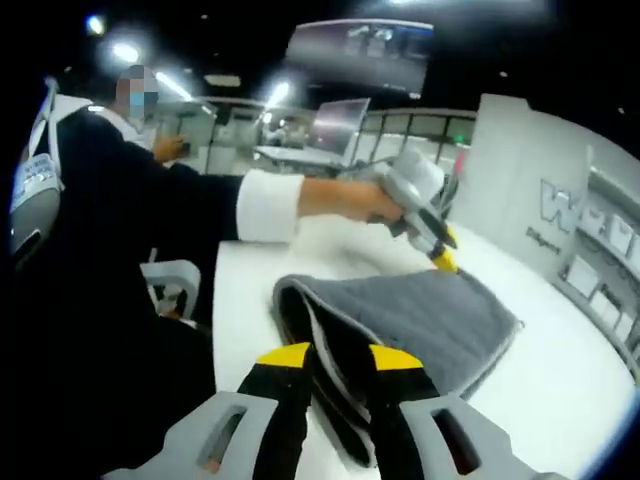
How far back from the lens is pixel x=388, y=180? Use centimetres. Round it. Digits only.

26

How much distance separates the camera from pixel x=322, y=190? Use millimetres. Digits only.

294

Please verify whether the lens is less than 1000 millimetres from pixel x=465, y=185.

No.

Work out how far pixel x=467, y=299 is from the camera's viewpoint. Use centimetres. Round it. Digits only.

25

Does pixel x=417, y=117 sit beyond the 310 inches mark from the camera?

No.

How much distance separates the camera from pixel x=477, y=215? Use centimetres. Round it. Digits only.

225

